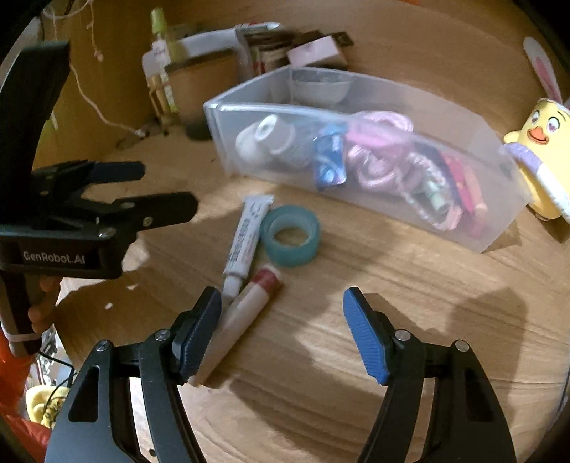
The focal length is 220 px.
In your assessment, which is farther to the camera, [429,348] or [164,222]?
[164,222]

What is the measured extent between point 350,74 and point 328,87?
1.39 inches

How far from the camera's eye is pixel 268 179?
191 millimetres

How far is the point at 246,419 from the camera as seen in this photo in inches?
3.33

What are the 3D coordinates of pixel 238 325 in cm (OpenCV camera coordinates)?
(-2.3, 4.7, 10.7)

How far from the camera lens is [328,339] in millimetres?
110

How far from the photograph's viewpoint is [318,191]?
17.6 cm

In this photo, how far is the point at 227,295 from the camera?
0.12 m

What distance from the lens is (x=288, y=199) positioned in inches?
7.02

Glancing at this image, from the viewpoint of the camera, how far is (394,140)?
10.8cm

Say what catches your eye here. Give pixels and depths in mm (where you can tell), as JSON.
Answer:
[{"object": "red cap", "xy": [267, 279], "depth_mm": 122}, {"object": "white tube", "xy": [246, 234], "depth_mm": 143}, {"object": "teal tape roll", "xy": [290, 234], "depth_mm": 156}, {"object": "clear plastic bin", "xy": [492, 199]}, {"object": "yellow plush chick", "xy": [541, 156]}]

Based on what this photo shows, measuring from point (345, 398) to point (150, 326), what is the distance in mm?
126

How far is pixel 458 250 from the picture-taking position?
13.5cm

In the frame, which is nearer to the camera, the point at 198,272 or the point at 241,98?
the point at 198,272

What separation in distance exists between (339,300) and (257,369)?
62mm

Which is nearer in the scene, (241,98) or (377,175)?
(377,175)

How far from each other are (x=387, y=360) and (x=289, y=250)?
85 millimetres

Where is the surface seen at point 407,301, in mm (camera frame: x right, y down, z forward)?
(80, 41, 118)
